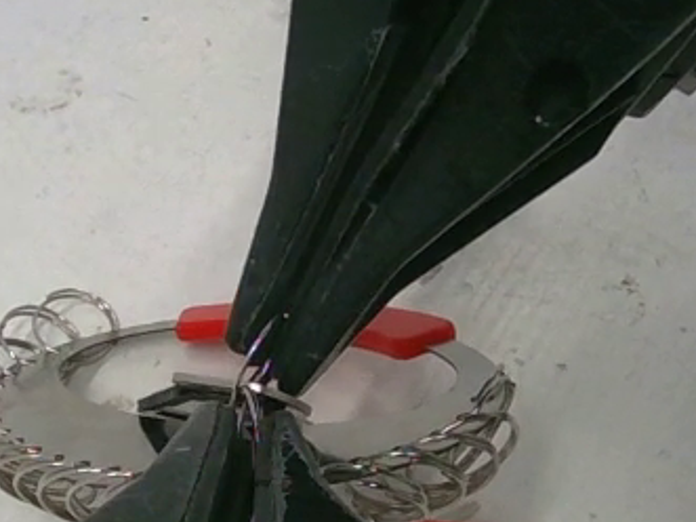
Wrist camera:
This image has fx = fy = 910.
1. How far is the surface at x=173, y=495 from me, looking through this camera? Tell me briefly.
The camera sees the surface at x=173, y=495 at a depth of 0.099 m.
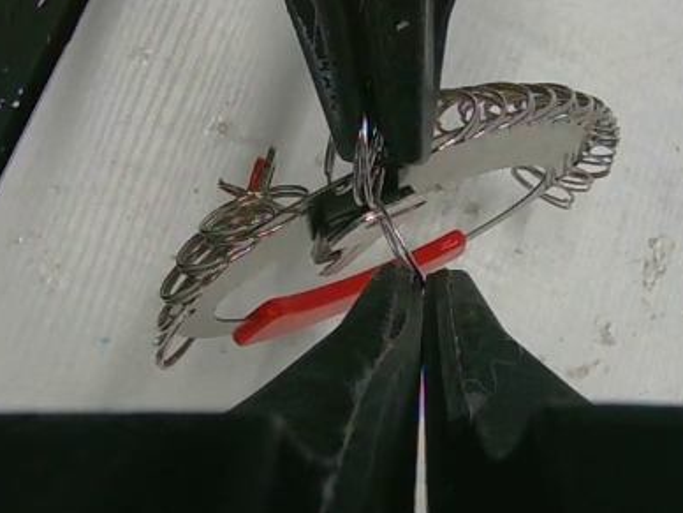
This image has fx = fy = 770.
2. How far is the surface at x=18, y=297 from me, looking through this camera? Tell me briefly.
The camera sees the surface at x=18, y=297 at a depth of 0.262 m.
